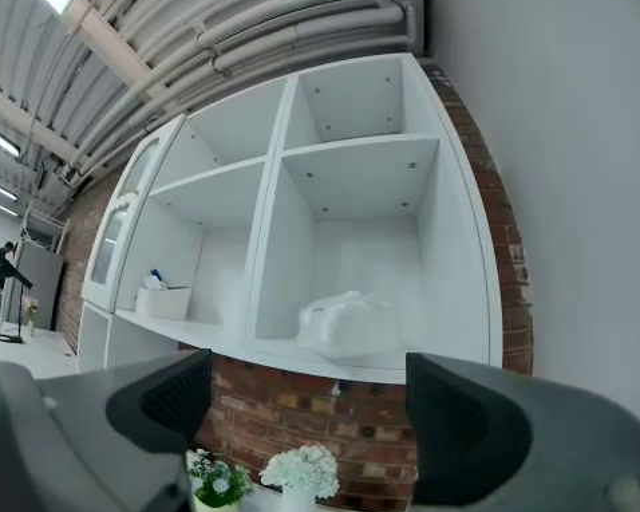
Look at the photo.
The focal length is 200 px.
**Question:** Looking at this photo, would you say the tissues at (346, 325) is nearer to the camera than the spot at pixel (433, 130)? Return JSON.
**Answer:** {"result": true}

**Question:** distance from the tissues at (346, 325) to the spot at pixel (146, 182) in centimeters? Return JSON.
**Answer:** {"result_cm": 60.3}

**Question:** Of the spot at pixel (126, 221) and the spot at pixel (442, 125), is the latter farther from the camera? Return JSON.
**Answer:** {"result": false}

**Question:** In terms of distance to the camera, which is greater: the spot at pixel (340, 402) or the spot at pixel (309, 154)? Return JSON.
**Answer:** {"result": "spot at pixel (340, 402)"}

